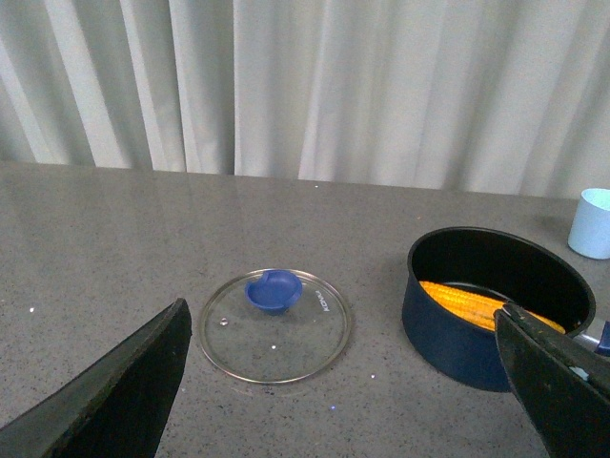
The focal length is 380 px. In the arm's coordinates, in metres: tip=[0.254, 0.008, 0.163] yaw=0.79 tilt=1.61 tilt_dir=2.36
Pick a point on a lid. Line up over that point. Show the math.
Lid: pixel (276, 341)
Where the gripper would land: below the picture
Gap right in the picture ~ -0.031 m
Gap up in the picture ~ 0.225 m
Picture right, in the arm's axes = (cos(yaw), sin(yaw)) = (cos(0.79), sin(0.79)) = (0.704, 0.710)
Picture up, in the arm's axes = (-sin(yaw), cos(yaw)) = (-0.710, 0.704)
Move = gap right * picture right + gap up * picture up = -0.031 * (0.704, 0.710) + 0.225 * (-0.710, 0.704) = (-0.182, 0.136) m
New position = tip + move = (0.254, 0.008) + (-0.182, 0.136) = (0.072, 0.144) m
Length of the move = sqrt((-0.182)**2 + 0.136**2) = 0.227 m
Lined up already (within 0.02 m)? 0.227 >= 0.02, so no
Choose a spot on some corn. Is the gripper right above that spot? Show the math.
Corn: pixel (475, 307)
Where the gripper would land: below the picture
Gap right in the picture ~ 0.176 m
Gap up in the picture ~ 0.238 m
Picture right, in the arm's axes = (cos(yaw), sin(yaw)) = (cos(0.79), sin(0.79)) = (0.704, 0.710)
Picture up, in the arm's axes = (-sin(yaw), cos(yaw)) = (-0.710, 0.704)
Move = gap right * picture right + gap up * picture up = 0.176 * (0.704, 0.710) + 0.238 * (-0.710, 0.704) = (-0.045, 0.293) m
New position = tip + move = (0.254, 0.008) + (-0.045, 0.293) = (0.209, 0.301) m
Length of the move = sqrt((-0.045)**2 + 0.293**2) = 0.296 m
Lined up (within 0.02 m)? 0.296 >= 0.02, so no
